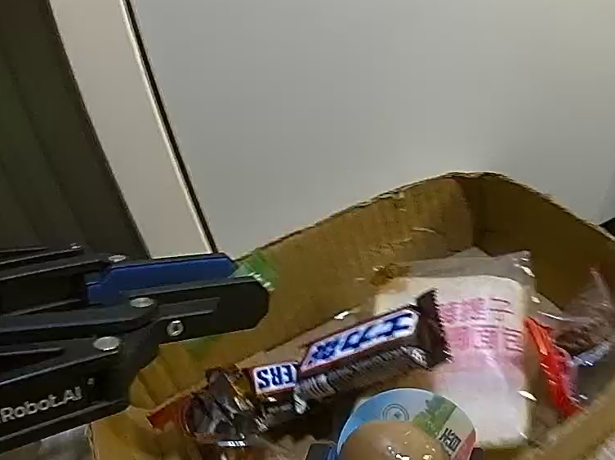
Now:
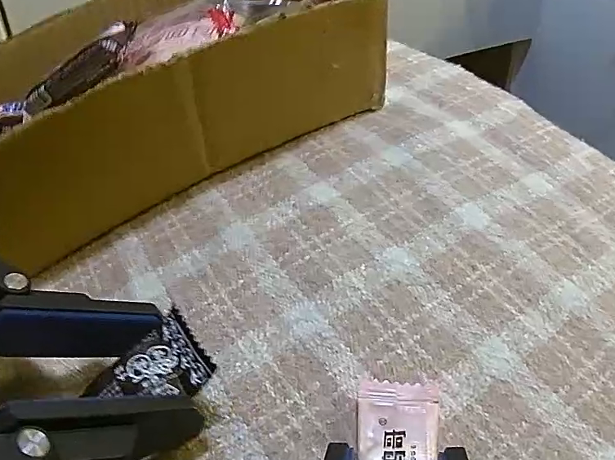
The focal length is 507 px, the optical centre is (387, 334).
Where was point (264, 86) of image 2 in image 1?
[593, 428]
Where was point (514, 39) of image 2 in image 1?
out of view
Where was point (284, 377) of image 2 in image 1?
out of view
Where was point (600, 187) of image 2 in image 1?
out of view
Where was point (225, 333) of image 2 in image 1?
out of view
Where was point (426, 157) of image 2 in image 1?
out of view
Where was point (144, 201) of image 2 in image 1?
out of view
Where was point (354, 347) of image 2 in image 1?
out of view
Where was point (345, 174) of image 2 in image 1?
out of view
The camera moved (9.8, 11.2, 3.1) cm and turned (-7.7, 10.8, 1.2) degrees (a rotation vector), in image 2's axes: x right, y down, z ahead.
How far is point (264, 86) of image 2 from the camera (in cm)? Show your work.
Same point in image 1: (593, 428)
Lens distortion: too large to triangulate
Estimated depth ≈ 18.4 cm
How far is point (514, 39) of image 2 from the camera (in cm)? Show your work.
Same point in image 1: out of view, so can't triangulate
Estimated depth ≈ 60.4 cm
